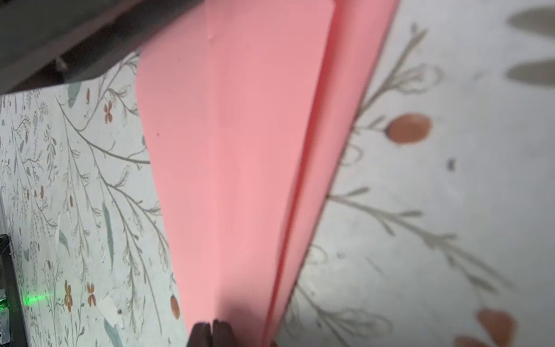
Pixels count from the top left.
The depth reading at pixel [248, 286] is 0.088 m.
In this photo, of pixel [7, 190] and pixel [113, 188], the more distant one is pixel [7, 190].
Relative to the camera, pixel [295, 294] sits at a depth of 0.082 m.
